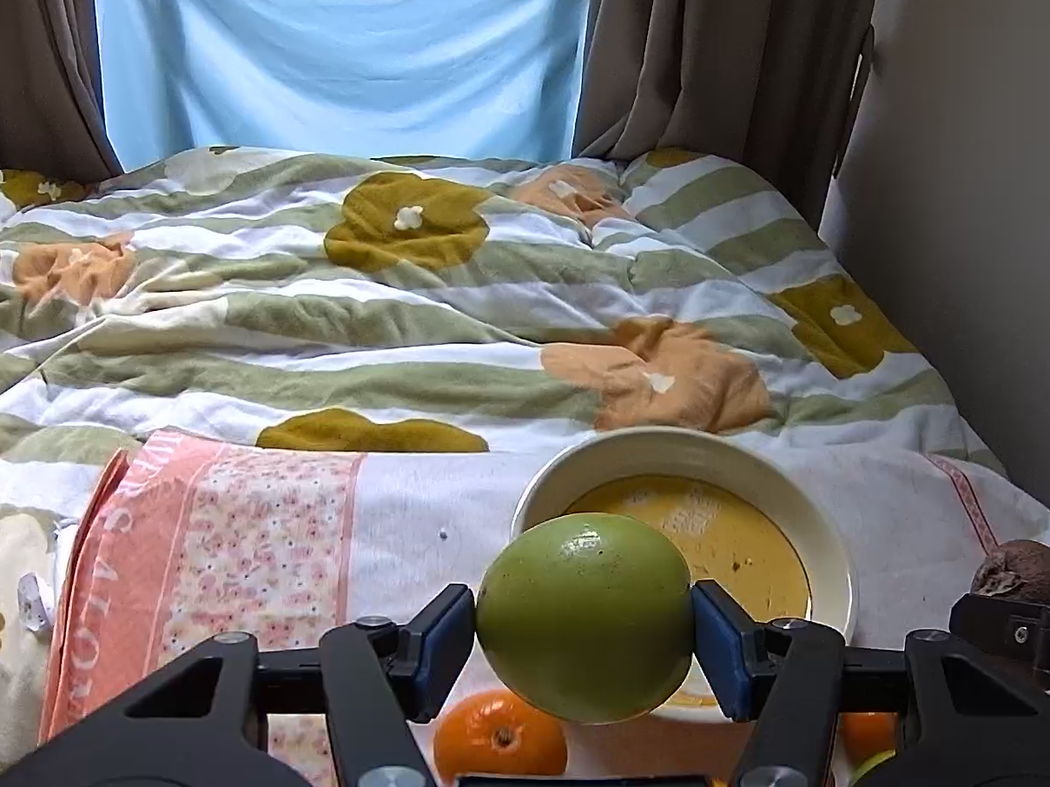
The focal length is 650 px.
If a lamp at the camera lit two equally pale objects, which would get more light, the smaller orange fruit seen at <494, 730> or the green apple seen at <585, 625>?

the green apple

Were both items moved onto the same ray from the camera without changing their distances, which would be the occluded one, the smaller orange fruit seen at <494, 730> or the green apple?

the smaller orange fruit

